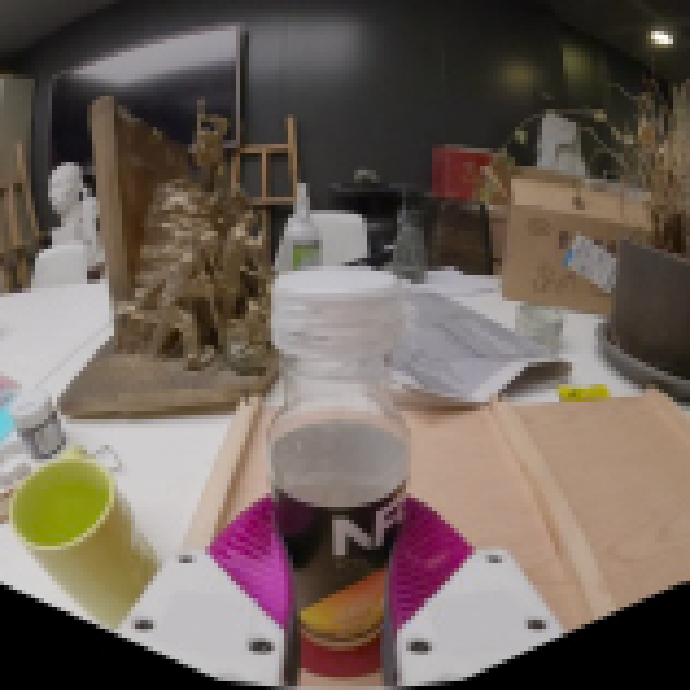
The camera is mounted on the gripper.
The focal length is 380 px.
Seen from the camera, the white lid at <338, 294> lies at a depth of 3.6 inches.
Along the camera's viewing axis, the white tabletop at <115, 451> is 12.9 inches out.
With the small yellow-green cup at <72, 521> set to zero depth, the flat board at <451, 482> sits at 4.7 inches.
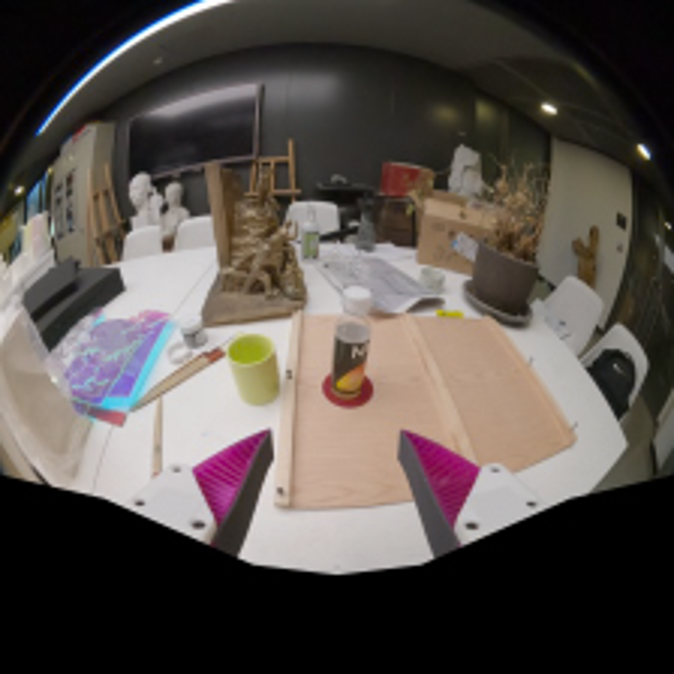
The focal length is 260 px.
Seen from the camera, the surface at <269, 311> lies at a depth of 23.9 inches.
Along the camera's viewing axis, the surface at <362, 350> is 15.4 inches out.
